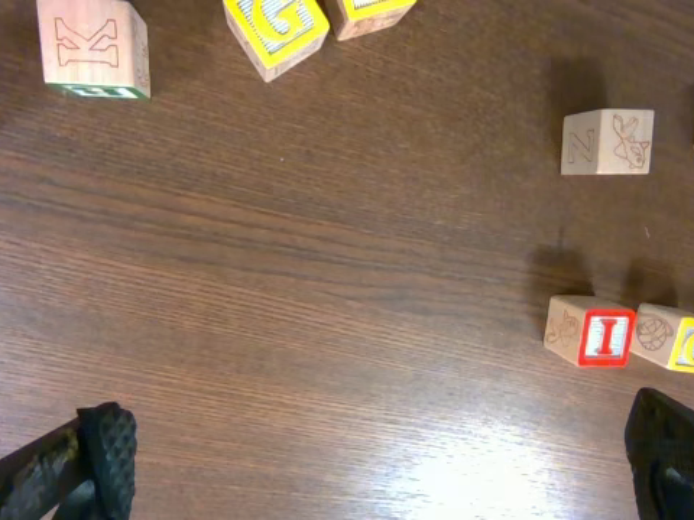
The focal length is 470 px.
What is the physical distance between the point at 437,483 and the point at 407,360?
78mm

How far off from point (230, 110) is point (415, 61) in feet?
0.295

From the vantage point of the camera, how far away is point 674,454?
2.98 inches

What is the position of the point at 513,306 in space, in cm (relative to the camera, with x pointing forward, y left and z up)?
(25.4, -9.2, -2.6)

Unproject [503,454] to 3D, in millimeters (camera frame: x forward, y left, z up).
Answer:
(269, -92, -113)

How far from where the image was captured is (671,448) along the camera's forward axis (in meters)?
0.077

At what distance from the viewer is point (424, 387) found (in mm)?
252

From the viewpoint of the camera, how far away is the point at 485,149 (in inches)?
9.27

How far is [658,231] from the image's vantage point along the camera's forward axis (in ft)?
0.858

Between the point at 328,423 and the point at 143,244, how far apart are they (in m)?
0.128

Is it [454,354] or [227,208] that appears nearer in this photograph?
[227,208]

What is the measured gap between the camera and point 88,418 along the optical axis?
82mm

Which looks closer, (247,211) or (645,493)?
(645,493)

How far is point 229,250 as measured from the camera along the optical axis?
223 mm

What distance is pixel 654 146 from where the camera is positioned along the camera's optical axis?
0.827 ft

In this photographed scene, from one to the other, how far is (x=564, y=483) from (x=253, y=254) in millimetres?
232

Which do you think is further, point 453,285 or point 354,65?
point 453,285

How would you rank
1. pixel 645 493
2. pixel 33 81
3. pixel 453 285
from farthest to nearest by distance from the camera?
pixel 453 285 > pixel 33 81 > pixel 645 493

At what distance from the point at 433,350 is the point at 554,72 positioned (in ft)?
0.515

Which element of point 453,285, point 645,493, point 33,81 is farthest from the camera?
point 453,285

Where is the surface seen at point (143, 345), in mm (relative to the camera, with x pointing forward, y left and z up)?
(223, 95, -40)

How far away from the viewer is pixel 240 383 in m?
0.234

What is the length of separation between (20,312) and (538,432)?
0.902 feet
